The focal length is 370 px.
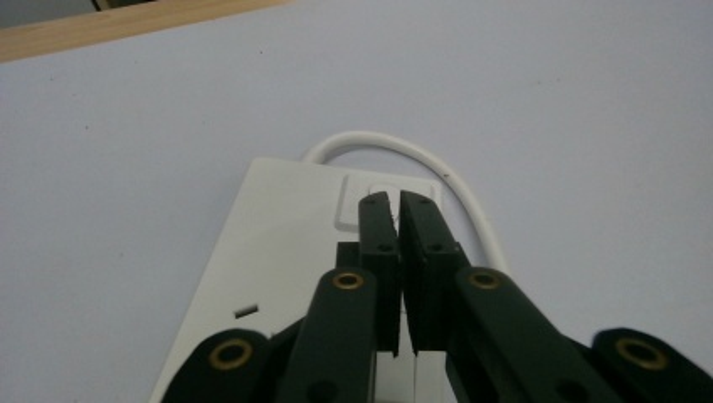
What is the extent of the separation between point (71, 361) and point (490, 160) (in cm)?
20.9

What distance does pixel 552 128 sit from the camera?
21.9 cm

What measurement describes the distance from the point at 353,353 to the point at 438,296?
2.9cm

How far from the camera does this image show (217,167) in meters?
0.19

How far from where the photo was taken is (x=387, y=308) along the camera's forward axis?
0.259ft

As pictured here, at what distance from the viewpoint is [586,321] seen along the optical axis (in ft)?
0.49

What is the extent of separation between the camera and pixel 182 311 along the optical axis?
0.479ft

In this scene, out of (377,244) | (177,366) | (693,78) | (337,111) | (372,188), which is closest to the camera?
(377,244)

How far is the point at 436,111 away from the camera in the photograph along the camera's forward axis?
0.737 feet

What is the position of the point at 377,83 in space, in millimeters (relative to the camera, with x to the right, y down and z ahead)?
(14, -78, 240)

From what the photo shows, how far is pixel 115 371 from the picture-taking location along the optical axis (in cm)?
13.2

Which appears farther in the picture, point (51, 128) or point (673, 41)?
point (673, 41)

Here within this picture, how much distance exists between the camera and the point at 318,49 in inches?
10.28

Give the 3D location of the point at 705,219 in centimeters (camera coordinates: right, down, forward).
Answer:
(17.6, 0.9, 18.3)

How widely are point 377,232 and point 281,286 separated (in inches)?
2.22

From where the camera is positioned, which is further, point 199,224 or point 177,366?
point 199,224

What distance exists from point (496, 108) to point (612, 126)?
0.232 feet
